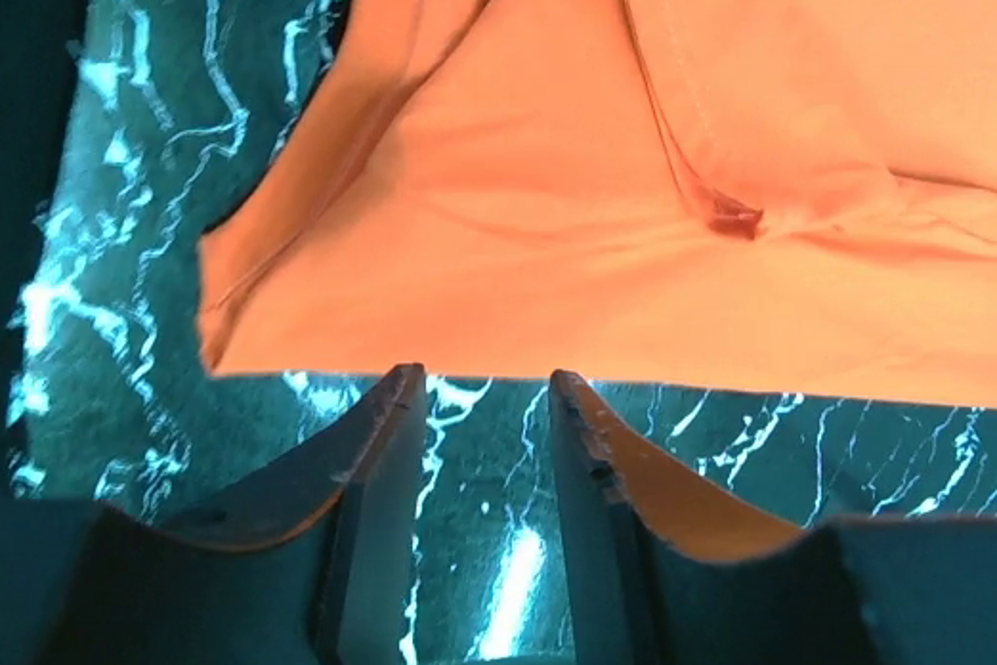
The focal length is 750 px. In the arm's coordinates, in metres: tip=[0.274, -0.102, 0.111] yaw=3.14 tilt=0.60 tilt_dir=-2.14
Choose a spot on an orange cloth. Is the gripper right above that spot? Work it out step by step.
Orange cloth: at (728, 107)
Going straight down, the gripper lands at: (392, 256)
Offset right in the picture ≈ 0.116 m
Offset up in the picture ≈ 0.040 m
Picture right, in the arm's axes = (cos(yaw), sin(yaw)) = (cos(3.14), sin(3.14)) = (-1.000, 0.002)
Picture up, in the arm's axes = (-sin(yaw), cos(yaw)) = (-0.002, -1.000)
Move = offset right × picture right + offset up × picture up = 0.116 × (-1.000, 0.002) + 0.040 × (-0.002, -1.000) = (-0.116, -0.040) m
Target = tip + move = (0.274, -0.102) + (-0.116, -0.040) = (0.158, -0.142) m
Distance to move = √((-0.116)² + (-0.040)²) = 0.123 m
Lined up (within 0.02 m)? 0.123 ≥ 0.02, so no
